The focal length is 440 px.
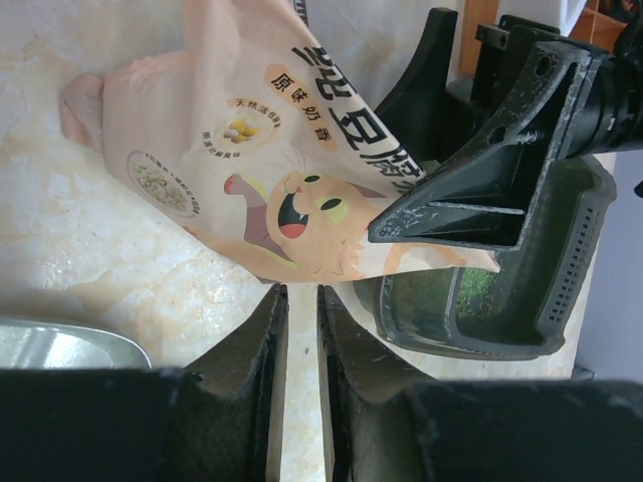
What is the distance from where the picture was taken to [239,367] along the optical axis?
0.080 meters

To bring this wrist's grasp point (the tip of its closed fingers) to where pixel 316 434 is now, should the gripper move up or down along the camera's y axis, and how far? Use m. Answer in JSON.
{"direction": "down", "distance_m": 0.184}

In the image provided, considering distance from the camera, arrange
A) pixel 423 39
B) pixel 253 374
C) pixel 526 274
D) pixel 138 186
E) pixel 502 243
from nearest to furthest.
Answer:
pixel 253 374 < pixel 502 243 < pixel 138 186 < pixel 423 39 < pixel 526 274

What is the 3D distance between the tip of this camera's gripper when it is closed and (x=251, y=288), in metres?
0.233

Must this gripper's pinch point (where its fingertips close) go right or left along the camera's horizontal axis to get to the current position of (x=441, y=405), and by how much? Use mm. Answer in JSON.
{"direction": "right", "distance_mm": 16}

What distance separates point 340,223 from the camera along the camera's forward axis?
0.279m

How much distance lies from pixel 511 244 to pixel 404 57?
26.1 centimetres

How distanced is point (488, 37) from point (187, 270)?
0.855 feet

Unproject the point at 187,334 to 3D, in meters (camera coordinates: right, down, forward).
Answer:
(-0.110, 0.076, 0.348)

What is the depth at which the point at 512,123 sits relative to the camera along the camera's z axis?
201mm

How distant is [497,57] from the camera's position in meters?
0.258

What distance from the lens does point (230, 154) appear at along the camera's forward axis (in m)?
0.227

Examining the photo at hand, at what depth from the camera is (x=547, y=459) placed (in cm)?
3.1

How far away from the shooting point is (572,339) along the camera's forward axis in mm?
770

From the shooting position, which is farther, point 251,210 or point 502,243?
point 251,210

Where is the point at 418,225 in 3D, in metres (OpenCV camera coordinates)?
(0.051, -0.008, 0.235)

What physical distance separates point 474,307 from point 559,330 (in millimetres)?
104

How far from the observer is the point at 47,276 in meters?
0.280

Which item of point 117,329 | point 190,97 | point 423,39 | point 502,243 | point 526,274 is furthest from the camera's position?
point 526,274

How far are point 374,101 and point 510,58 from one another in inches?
7.52

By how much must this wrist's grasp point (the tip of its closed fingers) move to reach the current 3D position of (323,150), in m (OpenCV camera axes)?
(0.007, -0.067, 0.081)

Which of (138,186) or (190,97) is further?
(138,186)

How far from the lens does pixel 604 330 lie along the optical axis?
822 millimetres

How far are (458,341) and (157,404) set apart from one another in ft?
1.233

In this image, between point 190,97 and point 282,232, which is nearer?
point 190,97

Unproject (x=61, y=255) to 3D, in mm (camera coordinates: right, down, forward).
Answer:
(-175, 10, 282)

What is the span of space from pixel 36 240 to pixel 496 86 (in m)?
0.297
